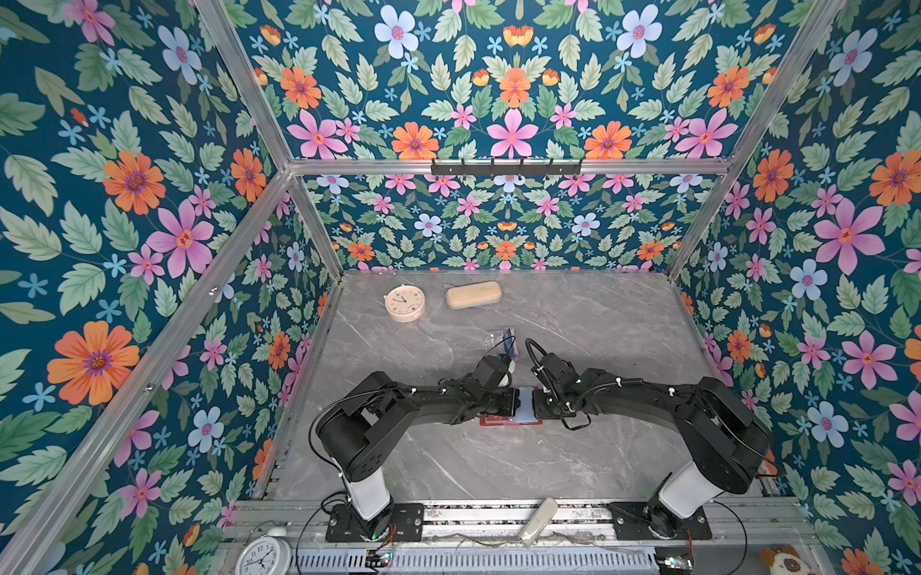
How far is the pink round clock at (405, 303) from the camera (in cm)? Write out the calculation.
Actual span ~ 12.8 cm
Edges: (385, 303), (425, 303)
Span in pixels = 425 - 385 = 40 px
Focal length ~ 350 px
Distance = focal length * actual span / span in pixels = 350 * 12.8 / 40 = 112.0 cm
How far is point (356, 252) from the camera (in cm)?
121.4
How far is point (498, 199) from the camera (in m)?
1.056
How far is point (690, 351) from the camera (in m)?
1.031
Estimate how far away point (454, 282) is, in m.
1.205
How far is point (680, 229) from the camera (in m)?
1.134
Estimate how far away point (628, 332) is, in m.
1.075
